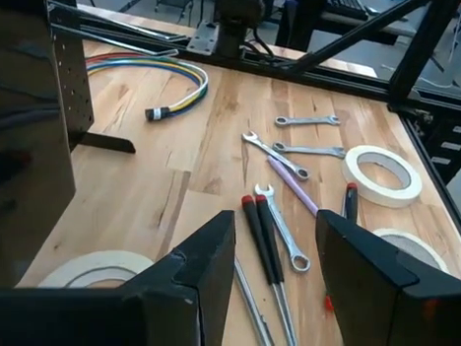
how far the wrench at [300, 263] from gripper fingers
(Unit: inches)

9.8 in.

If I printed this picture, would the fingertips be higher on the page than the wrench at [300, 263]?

Yes.

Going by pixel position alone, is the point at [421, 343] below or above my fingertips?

Below.

